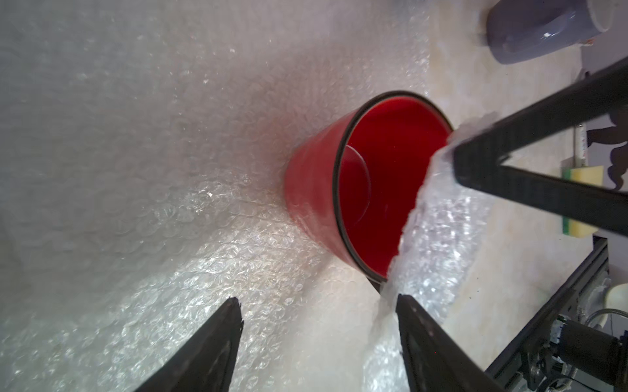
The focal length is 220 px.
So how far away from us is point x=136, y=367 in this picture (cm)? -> Around 12.7 cm
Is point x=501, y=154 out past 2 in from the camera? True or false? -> True
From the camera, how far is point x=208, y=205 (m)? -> Around 0.142 m
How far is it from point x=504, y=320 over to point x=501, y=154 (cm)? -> Around 35.5 cm
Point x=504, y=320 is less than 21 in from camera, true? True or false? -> True
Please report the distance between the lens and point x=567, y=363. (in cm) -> Around 33.6 cm
